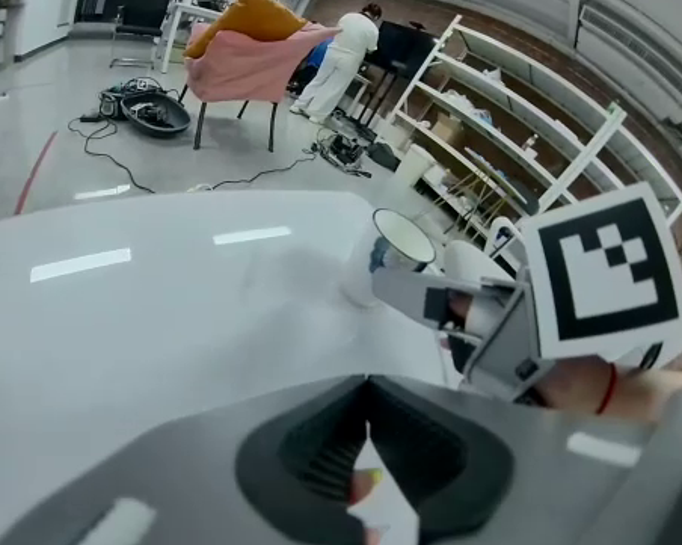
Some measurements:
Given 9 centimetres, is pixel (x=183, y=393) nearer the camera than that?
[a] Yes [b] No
b
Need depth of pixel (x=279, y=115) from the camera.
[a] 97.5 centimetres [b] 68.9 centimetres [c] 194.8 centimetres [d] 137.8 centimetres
c
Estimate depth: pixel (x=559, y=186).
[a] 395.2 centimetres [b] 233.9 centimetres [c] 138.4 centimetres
c
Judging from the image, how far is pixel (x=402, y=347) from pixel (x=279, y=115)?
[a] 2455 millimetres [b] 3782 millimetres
a
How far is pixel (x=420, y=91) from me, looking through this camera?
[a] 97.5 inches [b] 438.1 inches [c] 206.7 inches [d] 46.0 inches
a
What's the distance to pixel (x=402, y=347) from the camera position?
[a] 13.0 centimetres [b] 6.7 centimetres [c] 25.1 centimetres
c
